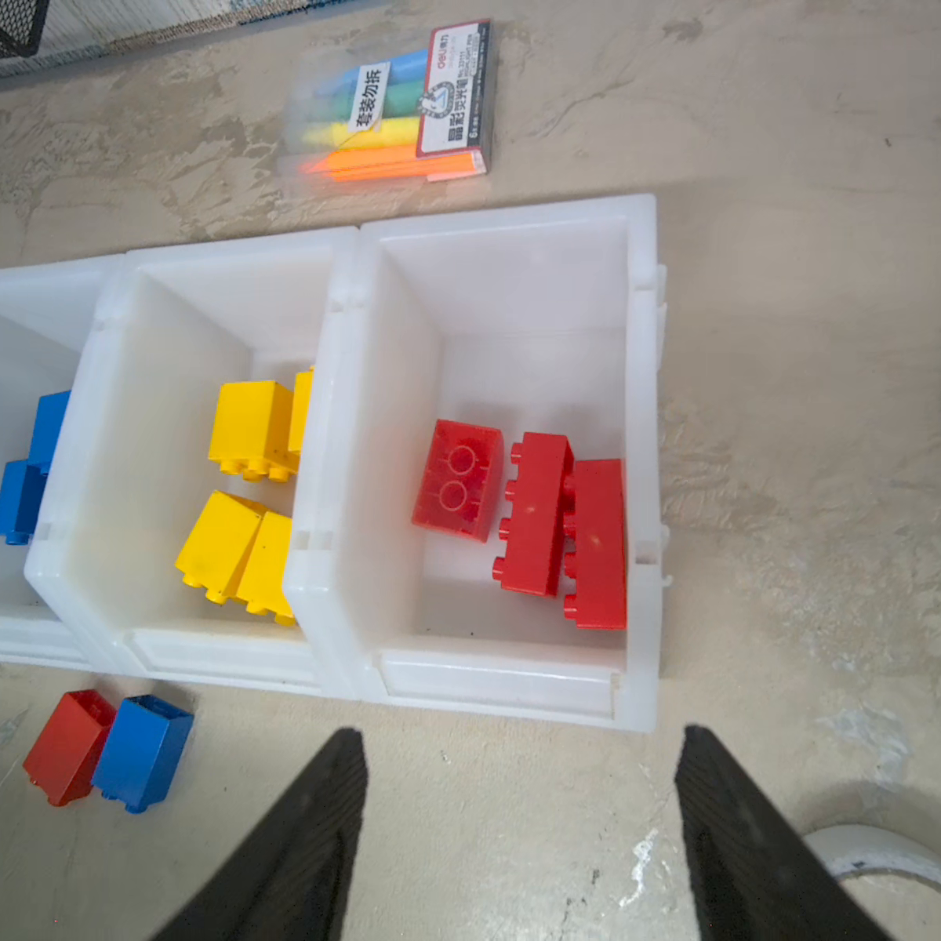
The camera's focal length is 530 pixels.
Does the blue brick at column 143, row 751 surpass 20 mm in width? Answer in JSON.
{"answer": true}
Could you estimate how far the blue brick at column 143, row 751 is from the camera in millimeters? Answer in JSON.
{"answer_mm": 256}
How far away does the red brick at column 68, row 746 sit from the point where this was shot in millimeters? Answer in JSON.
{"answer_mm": 266}
